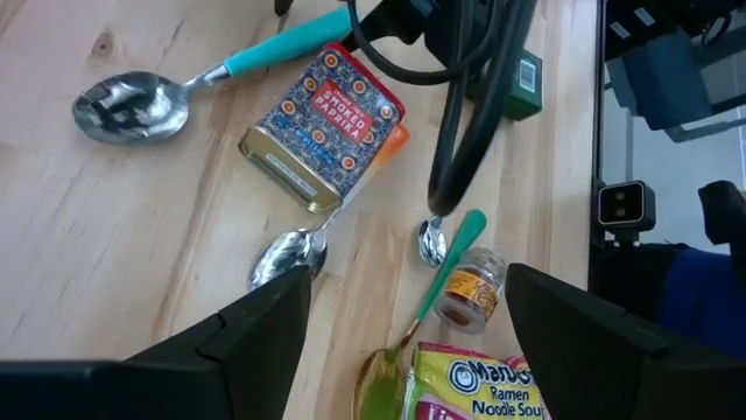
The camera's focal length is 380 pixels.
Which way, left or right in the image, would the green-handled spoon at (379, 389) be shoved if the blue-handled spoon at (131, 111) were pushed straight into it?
Right
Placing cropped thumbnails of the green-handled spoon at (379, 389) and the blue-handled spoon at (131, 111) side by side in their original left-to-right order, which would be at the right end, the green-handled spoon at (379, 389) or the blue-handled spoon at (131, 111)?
The green-handled spoon
